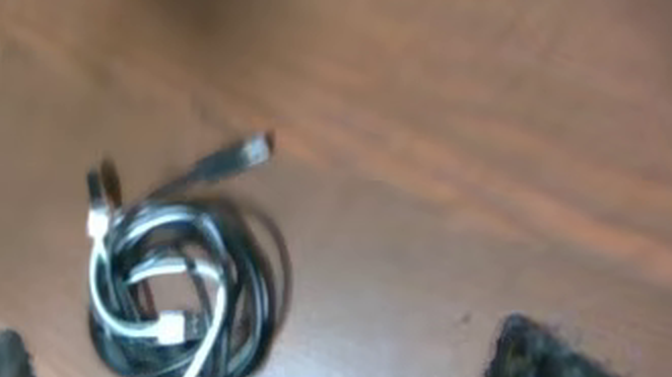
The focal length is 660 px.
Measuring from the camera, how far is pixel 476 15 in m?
0.347

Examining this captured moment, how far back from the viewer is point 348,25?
1.204 feet

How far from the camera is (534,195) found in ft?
1.066

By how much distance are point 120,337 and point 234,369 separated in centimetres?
7.0

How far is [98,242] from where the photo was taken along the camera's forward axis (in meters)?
0.376

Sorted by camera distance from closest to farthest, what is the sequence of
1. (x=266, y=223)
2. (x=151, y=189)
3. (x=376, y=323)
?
1. (x=376, y=323)
2. (x=266, y=223)
3. (x=151, y=189)

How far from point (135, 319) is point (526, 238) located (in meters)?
0.213

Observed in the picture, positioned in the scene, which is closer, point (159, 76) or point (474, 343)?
point (474, 343)

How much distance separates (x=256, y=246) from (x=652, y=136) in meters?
0.198

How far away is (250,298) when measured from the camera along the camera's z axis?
1.151ft

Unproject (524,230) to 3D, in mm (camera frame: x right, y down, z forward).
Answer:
(87, 19, 324)

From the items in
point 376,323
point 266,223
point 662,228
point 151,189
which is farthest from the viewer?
point 151,189

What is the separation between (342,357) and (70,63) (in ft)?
0.856

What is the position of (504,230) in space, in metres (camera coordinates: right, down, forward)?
(0.078, 0.019, 0.326)

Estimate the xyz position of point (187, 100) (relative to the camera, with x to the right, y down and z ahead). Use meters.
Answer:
(-0.090, -0.053, 0.390)

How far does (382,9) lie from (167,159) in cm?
15.2

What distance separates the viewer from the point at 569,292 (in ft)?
1.031

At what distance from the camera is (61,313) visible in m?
0.392

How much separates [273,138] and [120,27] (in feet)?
0.453

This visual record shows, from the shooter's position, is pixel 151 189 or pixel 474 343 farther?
pixel 151 189

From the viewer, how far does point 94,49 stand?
41.7cm

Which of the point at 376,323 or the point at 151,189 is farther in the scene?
the point at 151,189

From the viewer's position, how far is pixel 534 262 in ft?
1.051
